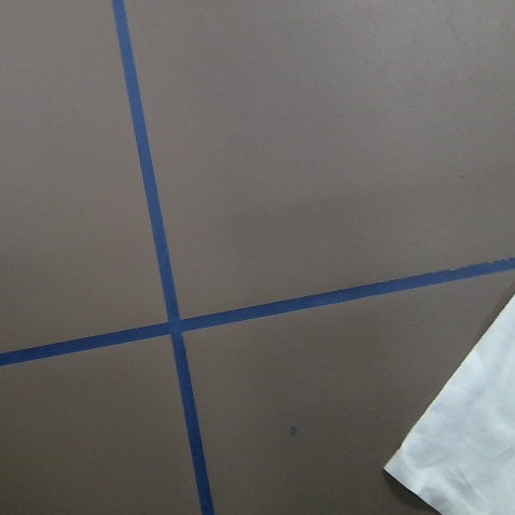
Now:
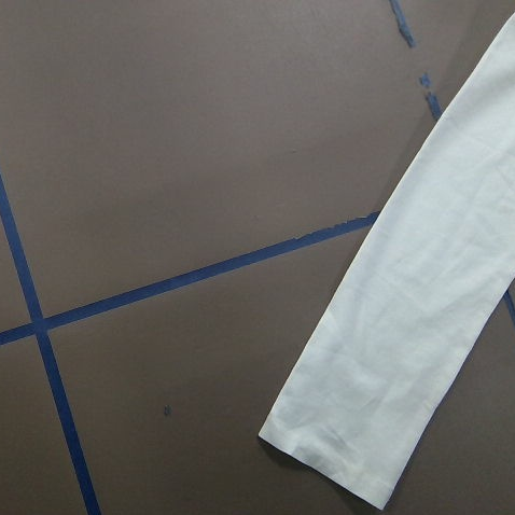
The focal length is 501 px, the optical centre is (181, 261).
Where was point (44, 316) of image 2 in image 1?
[181, 317]
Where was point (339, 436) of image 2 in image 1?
[468, 482]
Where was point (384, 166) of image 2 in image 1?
out of view
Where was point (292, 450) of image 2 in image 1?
[419, 490]
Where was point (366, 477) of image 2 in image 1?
out of view
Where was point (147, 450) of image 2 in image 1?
[269, 467]
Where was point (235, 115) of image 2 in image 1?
[403, 129]
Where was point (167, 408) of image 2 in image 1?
[294, 428]
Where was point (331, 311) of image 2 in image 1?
[477, 352]
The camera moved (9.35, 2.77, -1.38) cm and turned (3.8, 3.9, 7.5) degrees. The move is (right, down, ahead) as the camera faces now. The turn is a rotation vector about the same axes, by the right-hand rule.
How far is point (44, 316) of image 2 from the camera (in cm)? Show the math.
Match in image 1: (181, 317)
Lens distortion: small
Without the rotation = (181, 317) rotated by (-3.8, -3.9, -7.5) degrees = (156, 353)
Disparity in x = 156 - 44 = 112 px
Pixels from centre = 156 - 181 = -25 px
Depth = (focal length * move right - pixels from centre * move ahead) / disparity = (501 * 9.35 - (-25) * (-1.38)) / 112 = (4684.35 - 34.5) / 112 = 4649.85 / 112 = 41.5 cm
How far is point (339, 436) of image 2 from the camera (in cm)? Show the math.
Match in image 1: (468, 482)
Lens distortion: small
Without the rotation = (468, 482) rotated by (-3.8, -3.9, -7.5) degrees = (460, 476)
Disparity in x = 460 - 339 = 121 px
Pixels from centre = 460 - 181 = 279 px
Depth = (focal length * move right - pixels from centre * move ahead) / disparity = (501 * 9.35 - 279 * (-1.38)) / 121 = (4684.35 - (-385.02)) / 121 = 5069.37 / 121 = 41.9 cm
